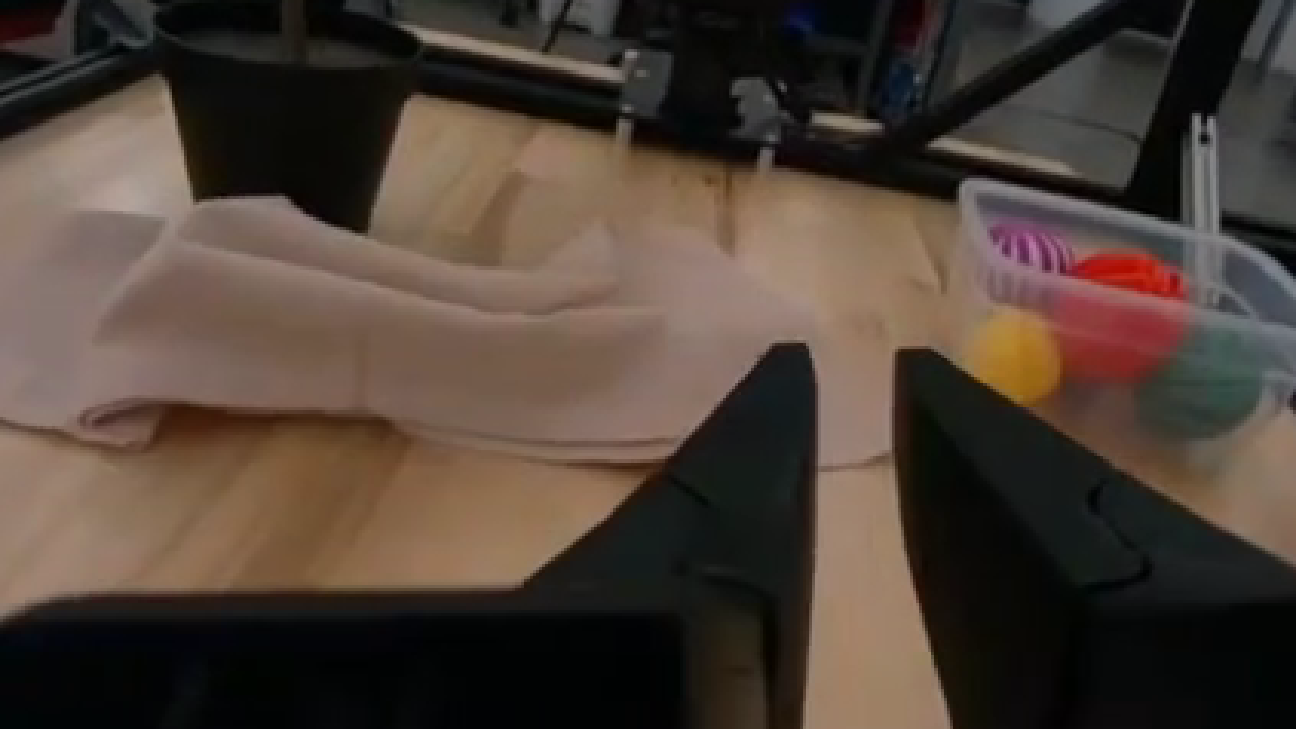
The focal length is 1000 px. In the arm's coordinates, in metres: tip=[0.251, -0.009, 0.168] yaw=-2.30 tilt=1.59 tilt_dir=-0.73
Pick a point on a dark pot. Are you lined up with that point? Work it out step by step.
Dark pot: pixel (283, 102)
Spot straight below the gripper: below the picture
Offset right in the picture: about -0.210 m
Offset up in the picture: about 0.334 m
Picture right, in the arm's axes = (cos(yaw), sin(yaw)) = (cos(-2.30), sin(-2.30)) = (-0.666, -0.746)
Picture up, in the arm's axes = (-sin(yaw), cos(yaw)) = (0.746, -0.666)
Move = offset right * picture right + offset up * picture up = -0.210 * (-0.666, -0.746) + 0.334 * (0.746, -0.666) = (0.389, -0.066) m
Target = tip + move = (0.251, -0.009) + (0.389, -0.066) = (0.640, -0.075) m
Length of the move = sqrt(0.389^2 + (-0.066)^2) = 0.395 m
Lined up (within 0.02 m)? 0.395 >= 0.02, so no
